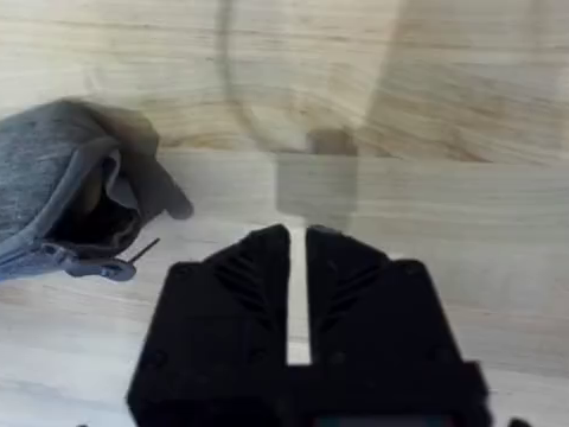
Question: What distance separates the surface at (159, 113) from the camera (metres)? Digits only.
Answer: 0.23

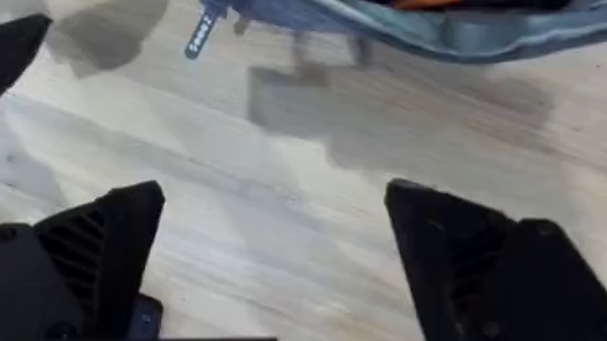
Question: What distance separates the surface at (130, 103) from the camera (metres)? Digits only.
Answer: 0.37

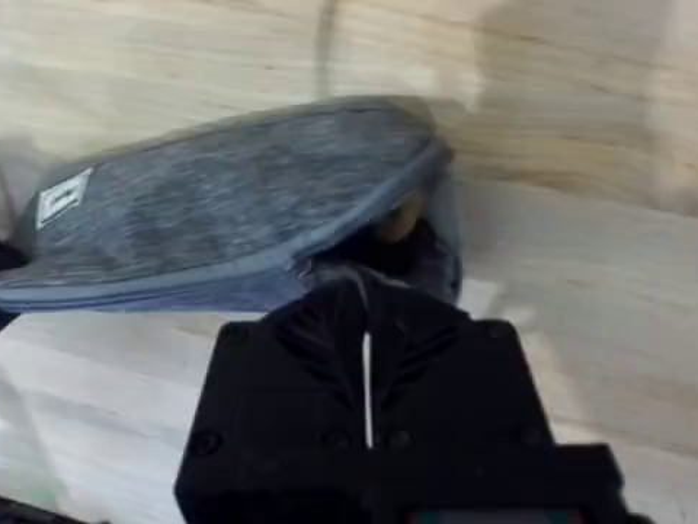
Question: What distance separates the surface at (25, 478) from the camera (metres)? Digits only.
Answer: 0.47

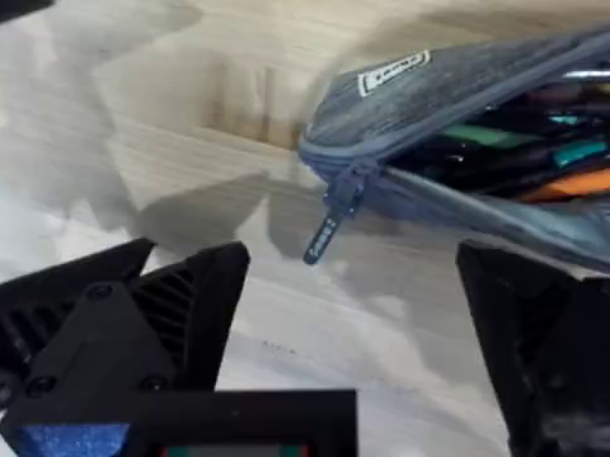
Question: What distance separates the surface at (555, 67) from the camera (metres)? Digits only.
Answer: 0.15

